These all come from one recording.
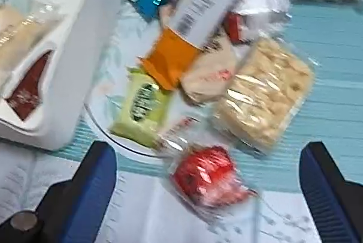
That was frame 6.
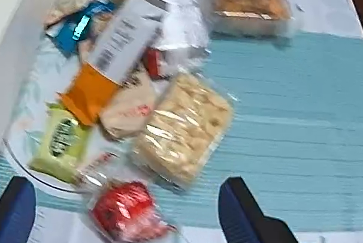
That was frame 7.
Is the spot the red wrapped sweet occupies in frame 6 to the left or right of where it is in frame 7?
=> right
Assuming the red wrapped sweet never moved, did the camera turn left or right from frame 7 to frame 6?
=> left
